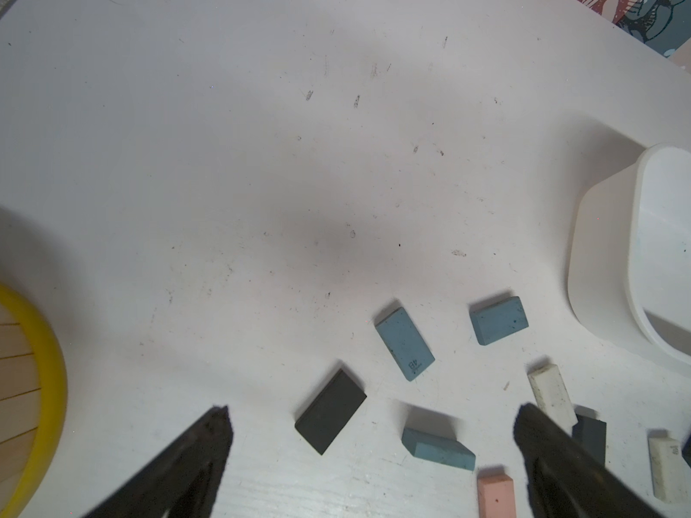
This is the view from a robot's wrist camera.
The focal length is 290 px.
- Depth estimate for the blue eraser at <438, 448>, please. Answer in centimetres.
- Roughly 19.3cm.
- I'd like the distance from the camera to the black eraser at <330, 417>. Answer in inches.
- Roughly 7.6in.
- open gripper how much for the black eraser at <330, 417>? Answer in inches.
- Roughly 1.1in.
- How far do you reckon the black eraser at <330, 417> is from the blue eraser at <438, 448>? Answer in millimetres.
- Roughly 74mm.
